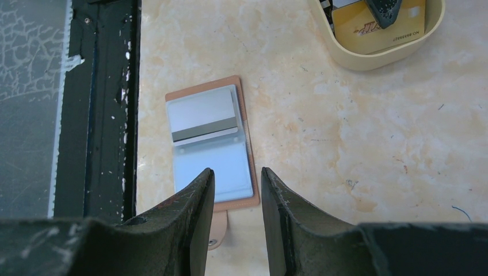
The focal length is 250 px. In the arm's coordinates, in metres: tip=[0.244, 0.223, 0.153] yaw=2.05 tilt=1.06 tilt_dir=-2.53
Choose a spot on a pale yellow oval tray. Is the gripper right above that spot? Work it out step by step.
Pale yellow oval tray: at (359, 62)
Going straight down, the gripper lands at: (269, 178)
Error right in the image: about 0.099 m
Error up in the image: about 0.114 m
Image right, in the arm's axes = (cos(yaw), sin(yaw)) = (cos(2.05), sin(2.05)) = (-0.461, 0.887)
Image up, in the arm's axes = (-sin(yaw), cos(yaw)) = (-0.887, -0.461)
Move = error right * image right + error up * image up = 0.099 * (-0.461, 0.887) + 0.114 * (-0.887, -0.461) = (-0.147, 0.035) m
Target = tip + move = (0.244, 0.223) + (-0.147, 0.035) = (0.097, 0.258) m
Distance to move = sqrt((-0.147)^2 + 0.035^2) = 0.151 m
Lined up (within 0.02 m)? 0.151 >= 0.02, so no
